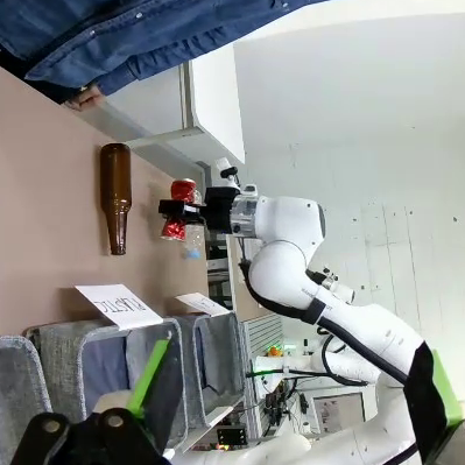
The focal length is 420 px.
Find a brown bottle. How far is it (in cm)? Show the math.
Location: (114, 155)
Opposite edges: (100, 199), (131, 199)
Size in the image = 131 − 100 = 31 px
Real size ≈ 5.3 cm
Distance = focal length × real size ÷ size in the image = 420 × 5.3 ÷ 31 = 71.8 cm
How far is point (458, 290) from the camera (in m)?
3.27
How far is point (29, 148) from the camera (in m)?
0.52
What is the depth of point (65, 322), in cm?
56.5
